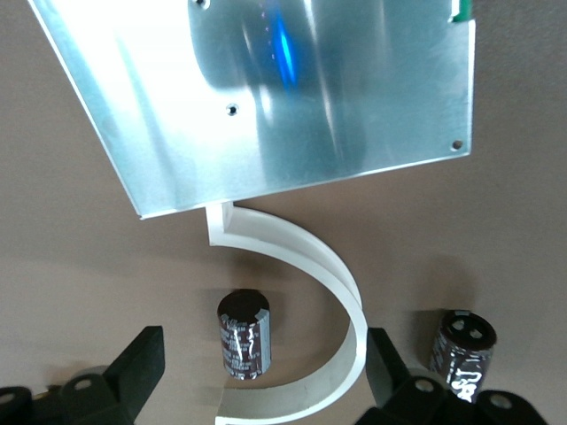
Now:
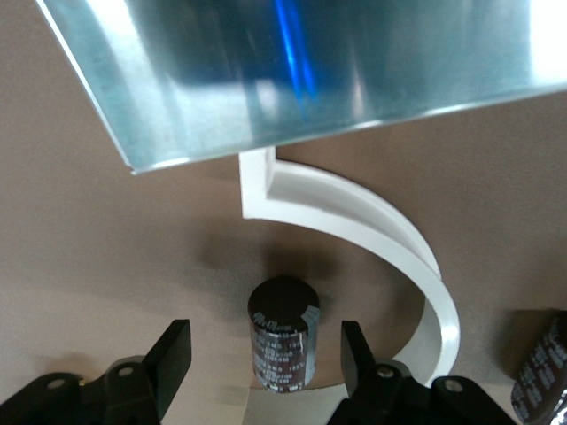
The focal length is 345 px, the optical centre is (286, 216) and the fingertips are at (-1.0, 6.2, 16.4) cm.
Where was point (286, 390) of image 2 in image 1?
[247, 376]
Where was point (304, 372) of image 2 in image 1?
[260, 361]
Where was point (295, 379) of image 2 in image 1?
[254, 366]
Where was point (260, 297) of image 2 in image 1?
[226, 303]
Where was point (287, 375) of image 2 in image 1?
[247, 363]
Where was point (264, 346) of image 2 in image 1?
[229, 339]
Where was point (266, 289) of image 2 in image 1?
[231, 298]
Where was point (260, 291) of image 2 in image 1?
[227, 300]
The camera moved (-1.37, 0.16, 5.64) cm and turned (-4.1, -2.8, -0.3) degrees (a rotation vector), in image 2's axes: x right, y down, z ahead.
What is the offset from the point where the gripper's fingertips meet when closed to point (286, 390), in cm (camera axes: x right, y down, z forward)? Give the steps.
Match in image 1: (247, 376)
Lens distortion: small
With the camera's turn undone = (247, 376) rotated by (4.1, 2.8, 0.3) degrees = (264, 346)
Parallax in y = 346 - 390 = -44 px
Pixels from centre = 346 - 216 = 130 px
Depth = (focal length * move down - pixels from centre * move ahead) / parallax = (345 * 0.16 - 130 * 5.64) / (-44) = (55.2 - 733.2) / (-44) = -678 / (-44) = 15.4 cm
Right of the camera = (x - centre x) * depth / focal length = (286 - 286) * 15.4 / 345 = 0.0 cm
Down from the camera = (y - centre y) * depth / focal length = (390 - 216) * 15.4 / 345 = 7.8 cm
Offset = (right, down, depth) - fingertips = (0.0, 7.8, 15.4) - (-1.0, 6.2, 16.4) = (1.0, 1.6, -1.0) cm
Would closing now pinch that exact spot? maybe
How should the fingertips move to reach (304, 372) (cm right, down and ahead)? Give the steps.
Match in image 1: (260, 361)
Lens distortion: small
With the camera's turn undone = (260, 361) rotated by (4.1, 2.8, 0.3) degrees = (277, 332)
Parallax in y = 332 - 372 = -40 px
Pixels from centre = 332 - 216 = 116 px
Depth = (focal length * move down - pixels from centre * move ahead) / parallax = (345 * 0.16 - 116 * 5.64) / (-40) = (55.2 - 654.24) / (-40) = -599.04 / (-40) = 15.0 cm
Right of the camera = (x - centre x) * depth / focal length = (304 - 286) * 15.0 / 345 = 0.8 cm
Down from the camera = (y - centre y) * depth / focal length = (372 - 216) * 15.0 / 345 = 6.8 cm
Offset = (right, down, depth) - fingertips = (0.8, 6.8, 15.0) - (-1.0, 6.2, 16.4) = (1.8, 0.6, -1.4) cm
Would closing now pinch that exact spot? yes
